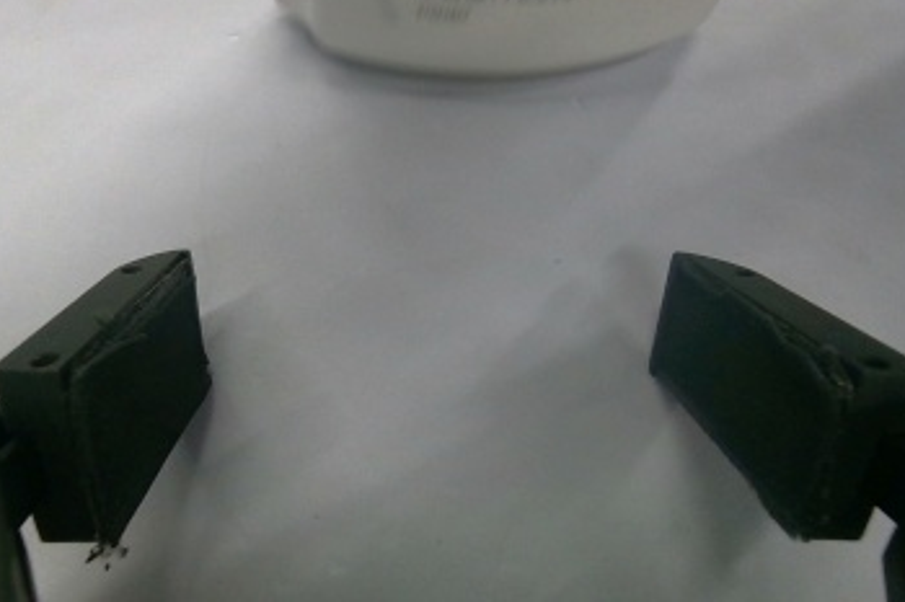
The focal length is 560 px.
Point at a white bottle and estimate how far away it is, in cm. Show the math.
Location: (443, 27)
Edges: (311, 29), (691, 29)
Size in pixels = 691 - 311 = 380 px
True size ≈ 9.2 cm
Distance = focal length * true size / size in pixels = 560 * 9.2 / 380 = 13.6 cm
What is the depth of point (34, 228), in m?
0.11
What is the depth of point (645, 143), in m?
0.12
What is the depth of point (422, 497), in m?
0.09
